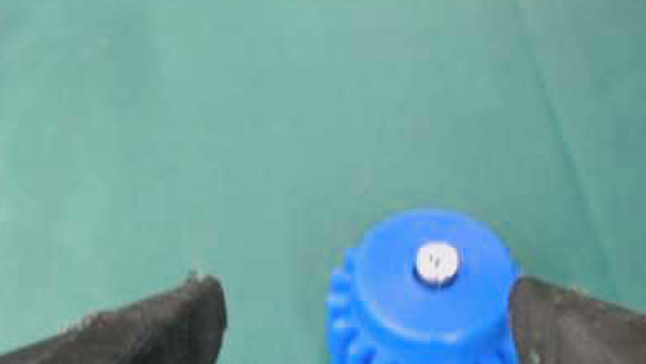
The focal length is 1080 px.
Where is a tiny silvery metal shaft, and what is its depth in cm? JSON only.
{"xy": [439, 263], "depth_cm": 32.2}
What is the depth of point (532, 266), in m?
0.382
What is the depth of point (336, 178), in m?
0.402
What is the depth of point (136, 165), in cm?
40.2
